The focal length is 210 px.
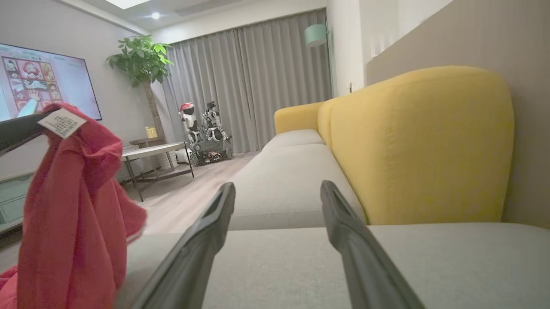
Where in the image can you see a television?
(38, 81)

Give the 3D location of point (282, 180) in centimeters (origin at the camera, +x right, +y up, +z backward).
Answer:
(3.0, -3.3, -81.4)

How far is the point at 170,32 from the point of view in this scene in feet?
11.66

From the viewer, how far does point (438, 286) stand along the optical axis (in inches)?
10.32

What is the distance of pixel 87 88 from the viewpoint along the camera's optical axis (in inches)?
92.99

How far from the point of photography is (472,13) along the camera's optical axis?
0.55 meters

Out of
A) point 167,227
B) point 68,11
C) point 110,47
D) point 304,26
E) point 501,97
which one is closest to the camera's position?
point 501,97

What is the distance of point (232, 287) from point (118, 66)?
3746 mm

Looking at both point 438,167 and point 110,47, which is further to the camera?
point 110,47

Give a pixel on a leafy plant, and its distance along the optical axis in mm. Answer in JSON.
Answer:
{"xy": [142, 60], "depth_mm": 2941}

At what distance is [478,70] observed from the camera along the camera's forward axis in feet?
1.47

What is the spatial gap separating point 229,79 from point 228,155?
136.1 centimetres

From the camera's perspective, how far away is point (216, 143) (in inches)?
138.03

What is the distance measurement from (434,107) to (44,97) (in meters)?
3.02

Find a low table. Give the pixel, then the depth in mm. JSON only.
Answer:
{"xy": [150, 152], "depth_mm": 2018}

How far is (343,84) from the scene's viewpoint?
8.131 feet

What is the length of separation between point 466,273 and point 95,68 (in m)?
3.71

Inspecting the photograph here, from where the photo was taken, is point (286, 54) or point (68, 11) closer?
point (68, 11)

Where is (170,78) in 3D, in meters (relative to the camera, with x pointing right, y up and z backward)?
(-1.892, 1.701, -3.802)

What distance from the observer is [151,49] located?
118.27 inches
